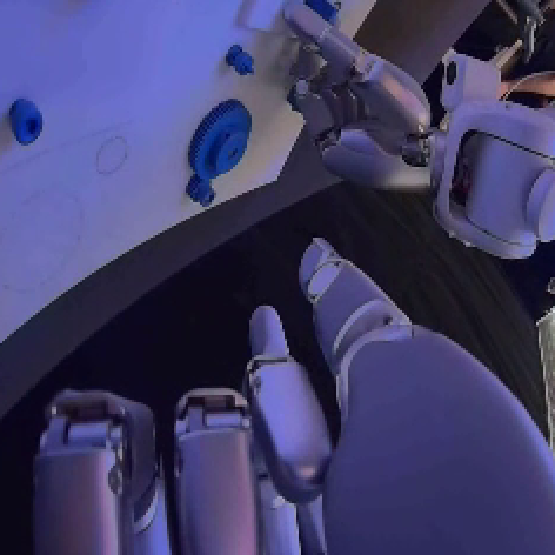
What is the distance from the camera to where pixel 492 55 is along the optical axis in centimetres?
124.5

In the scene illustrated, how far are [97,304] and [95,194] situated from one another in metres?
0.114

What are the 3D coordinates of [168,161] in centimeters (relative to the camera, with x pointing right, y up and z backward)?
(-8.7, 7.5, -24.8)

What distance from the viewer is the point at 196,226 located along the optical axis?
0.362 m

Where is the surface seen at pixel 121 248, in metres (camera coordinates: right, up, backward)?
(-0.133, 0.025, -0.262)

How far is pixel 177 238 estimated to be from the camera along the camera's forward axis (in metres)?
0.346

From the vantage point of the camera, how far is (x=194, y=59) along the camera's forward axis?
20.0cm

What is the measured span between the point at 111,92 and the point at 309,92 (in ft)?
0.581

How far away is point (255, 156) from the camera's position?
35.4cm

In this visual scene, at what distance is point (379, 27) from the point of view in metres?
0.336

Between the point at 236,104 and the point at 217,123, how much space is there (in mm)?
22

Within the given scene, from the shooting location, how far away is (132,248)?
27.5cm

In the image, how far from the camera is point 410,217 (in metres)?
1.661

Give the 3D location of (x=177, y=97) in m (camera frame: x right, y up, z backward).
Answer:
(-0.071, 0.101, -0.212)

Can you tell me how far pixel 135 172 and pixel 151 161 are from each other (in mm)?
14

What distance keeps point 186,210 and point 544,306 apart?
313.8 centimetres

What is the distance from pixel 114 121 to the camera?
0.181 m
